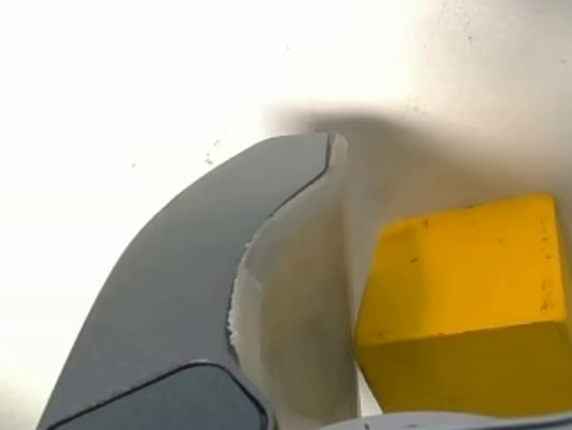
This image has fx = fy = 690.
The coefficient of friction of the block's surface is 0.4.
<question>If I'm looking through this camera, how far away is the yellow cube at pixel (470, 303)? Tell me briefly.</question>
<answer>The estimated depth of the yellow cube at pixel (470, 303) from the camera is 12.4 centimeters.</answer>
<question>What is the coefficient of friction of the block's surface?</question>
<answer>The coefficient of friction of the block's surface is 0.4.</answer>
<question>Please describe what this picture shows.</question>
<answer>A curved grey gripper finger with a translucent inner pad is positioned beside a yellow block on a pale surface.</answer>
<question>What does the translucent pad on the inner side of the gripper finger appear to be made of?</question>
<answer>It appears to be made of a soft, rubber-like material such as silicone.</answer>
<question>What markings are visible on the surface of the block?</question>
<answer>Small dark specks and scuffs</answer>
